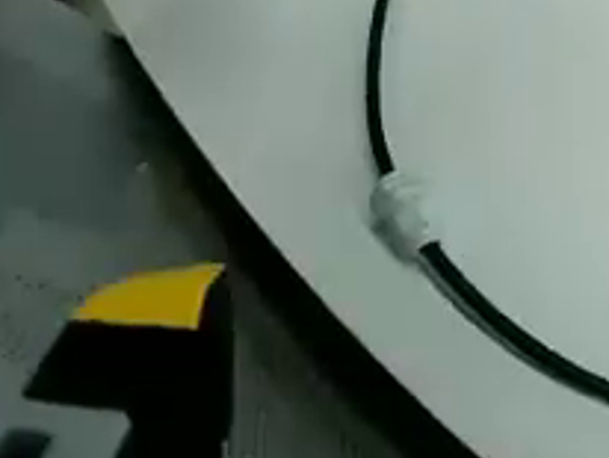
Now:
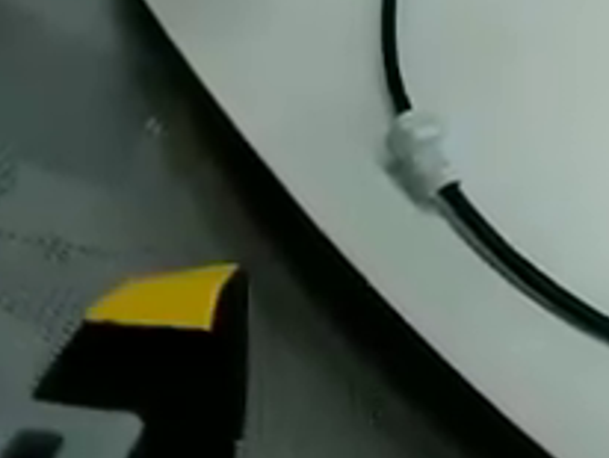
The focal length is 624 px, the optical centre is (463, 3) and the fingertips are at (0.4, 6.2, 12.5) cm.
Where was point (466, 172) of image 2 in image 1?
[448, 230]
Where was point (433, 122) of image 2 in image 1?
[415, 182]
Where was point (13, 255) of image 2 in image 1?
[4, 295]
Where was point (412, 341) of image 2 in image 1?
[396, 393]
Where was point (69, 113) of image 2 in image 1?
[60, 159]
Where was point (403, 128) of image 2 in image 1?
[386, 189]
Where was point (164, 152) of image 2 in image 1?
[155, 195]
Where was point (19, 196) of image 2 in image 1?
[10, 239]
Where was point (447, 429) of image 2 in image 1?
out of view
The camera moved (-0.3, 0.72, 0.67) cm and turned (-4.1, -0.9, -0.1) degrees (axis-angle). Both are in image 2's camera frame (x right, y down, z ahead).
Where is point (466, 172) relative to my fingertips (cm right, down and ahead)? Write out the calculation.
In image 1: (448, 230)
Lens distortion: small
Without the rotation = (448, 230) rotated by (4.1, 0.9, 0.1) degrees = (458, 181)
Shift in y = 181 − 172 = 9 px, too small to triangulate
Depth by eye ≈ 22.9 cm
Right of the camera ≈ 0.1 cm
Down from the camera ≈ 6.4 cm
From the fingertips = (right, down, depth) − fingertips = (0.1, 6.4, 22.9) − (0.4, 6.2, 12.5) = (-0.3, 0.2, 10.4) cm
Between the fingers? no
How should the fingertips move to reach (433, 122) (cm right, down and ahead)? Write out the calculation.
In image 1: (415, 182)
Lens distortion: too large to triangulate
Depth by eye ≈ 23.0 cm
Right of the camera = (x − centre x) × depth / focal length = (433 − 463) × 23.0 / 624 = -1.1 cm
Down from the camera = (y − centre y) × depth / focal length = (122 − 3) × 23.0 / 624 = 4.4 cm
From the fingertips = (right, down, depth) − fingertips = (-1.1, 4.4, 23.0) − (0.4, 6.2, 12.5) = (-1.5, -1.8, 10.5) cm
Between the fingers? no
